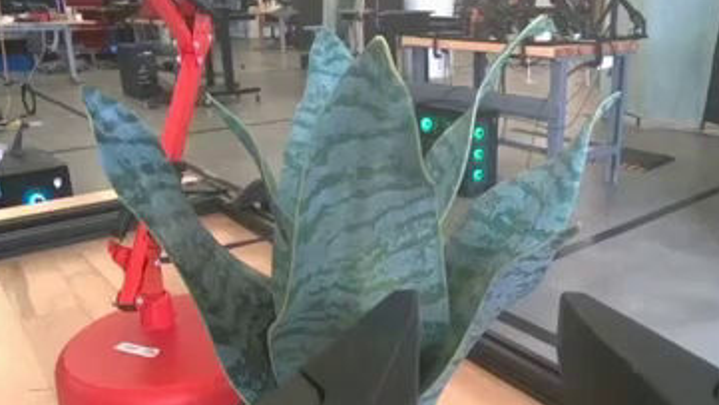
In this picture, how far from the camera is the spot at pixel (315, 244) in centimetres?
Roughly 15 centimetres.
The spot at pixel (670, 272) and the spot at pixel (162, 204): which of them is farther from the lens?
The spot at pixel (670, 272) lies farther out.
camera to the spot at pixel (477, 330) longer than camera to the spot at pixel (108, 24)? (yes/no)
no
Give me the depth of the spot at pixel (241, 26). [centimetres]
Close to 481 centimetres.
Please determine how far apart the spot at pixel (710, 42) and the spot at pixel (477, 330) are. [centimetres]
roughly 506 centimetres
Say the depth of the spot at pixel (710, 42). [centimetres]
Maybe 443 centimetres.
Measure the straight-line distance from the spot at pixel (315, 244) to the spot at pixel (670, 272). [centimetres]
Just about 292 centimetres.
